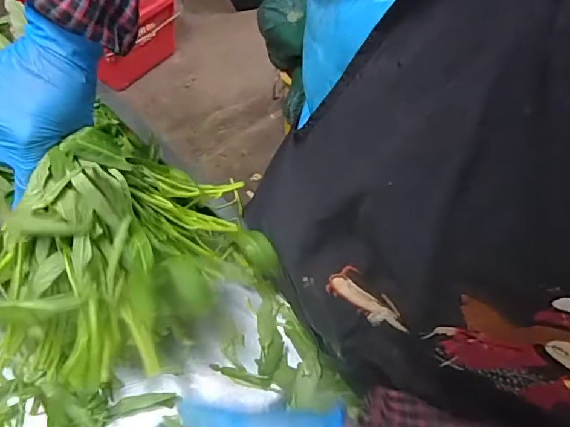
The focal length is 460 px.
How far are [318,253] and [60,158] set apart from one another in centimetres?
20.4

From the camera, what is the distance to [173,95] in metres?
1.800

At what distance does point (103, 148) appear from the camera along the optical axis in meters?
0.360

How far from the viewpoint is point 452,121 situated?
189mm

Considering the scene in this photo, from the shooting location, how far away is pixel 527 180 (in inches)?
6.88

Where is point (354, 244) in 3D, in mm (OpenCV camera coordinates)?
(41, 18, 279)

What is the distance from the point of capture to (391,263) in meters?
0.262

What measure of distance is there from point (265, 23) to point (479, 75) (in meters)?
1.273

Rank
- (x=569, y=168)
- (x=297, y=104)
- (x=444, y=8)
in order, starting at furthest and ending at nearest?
(x=297, y=104), (x=444, y=8), (x=569, y=168)

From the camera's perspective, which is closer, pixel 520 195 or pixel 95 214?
pixel 520 195

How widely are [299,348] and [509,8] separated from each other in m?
0.370

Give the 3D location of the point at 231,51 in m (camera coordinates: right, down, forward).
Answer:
(-0.235, -0.698, 1.952)

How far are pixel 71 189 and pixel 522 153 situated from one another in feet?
0.939

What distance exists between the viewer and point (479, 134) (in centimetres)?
18.1

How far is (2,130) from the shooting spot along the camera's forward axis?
31.6 cm

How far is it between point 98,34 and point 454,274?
0.888 feet

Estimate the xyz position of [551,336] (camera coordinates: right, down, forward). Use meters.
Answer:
(0.112, 0.052, 0.209)

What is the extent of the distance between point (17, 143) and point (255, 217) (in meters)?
0.255

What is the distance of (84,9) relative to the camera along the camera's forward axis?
29.1 centimetres

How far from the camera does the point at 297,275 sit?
33.6 cm

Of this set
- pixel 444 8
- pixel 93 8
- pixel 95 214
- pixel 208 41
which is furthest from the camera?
pixel 208 41

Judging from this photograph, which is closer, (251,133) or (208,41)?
(251,133)

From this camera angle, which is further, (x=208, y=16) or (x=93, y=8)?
(x=208, y=16)
